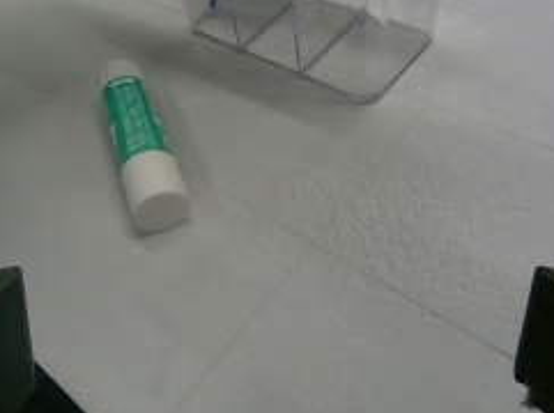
The glue stick measures 0.9 inches across.
Seen from the camera, the glue stick lies at a depth of 8.1 inches.
